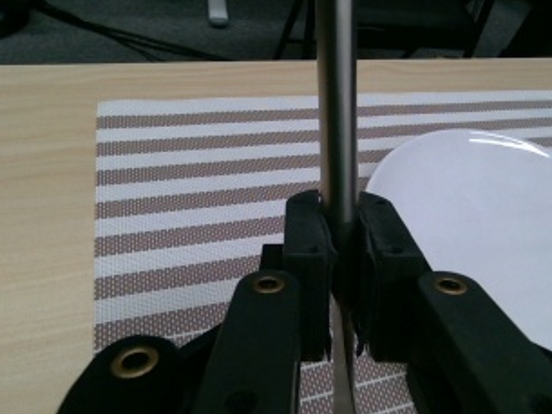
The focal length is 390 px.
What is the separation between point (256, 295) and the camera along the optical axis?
69 mm

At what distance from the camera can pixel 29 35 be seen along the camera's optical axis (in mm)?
1380

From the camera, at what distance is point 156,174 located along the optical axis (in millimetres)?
231

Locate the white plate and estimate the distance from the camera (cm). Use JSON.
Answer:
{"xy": [507, 223], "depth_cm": 23.1}

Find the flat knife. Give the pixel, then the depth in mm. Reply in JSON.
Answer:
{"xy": [337, 98], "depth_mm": 85}

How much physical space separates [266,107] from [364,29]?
26.80 inches

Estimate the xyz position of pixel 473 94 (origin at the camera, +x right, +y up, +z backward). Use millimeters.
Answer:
(169, 96, -323)

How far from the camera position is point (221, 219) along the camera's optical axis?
0.22 meters

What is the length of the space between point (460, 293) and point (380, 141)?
21.6cm

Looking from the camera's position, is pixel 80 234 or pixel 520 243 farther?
pixel 520 243

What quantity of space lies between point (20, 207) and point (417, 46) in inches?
35.96

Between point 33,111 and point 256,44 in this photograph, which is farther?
point 256,44

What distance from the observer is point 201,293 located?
190 millimetres

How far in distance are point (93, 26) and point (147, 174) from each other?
1.49 m

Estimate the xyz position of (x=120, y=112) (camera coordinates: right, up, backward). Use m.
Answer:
(-0.099, 0.060, -0.259)

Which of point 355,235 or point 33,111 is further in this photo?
point 33,111

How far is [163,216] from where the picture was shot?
21.4cm

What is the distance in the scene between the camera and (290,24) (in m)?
1.08

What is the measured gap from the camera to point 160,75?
28.7cm
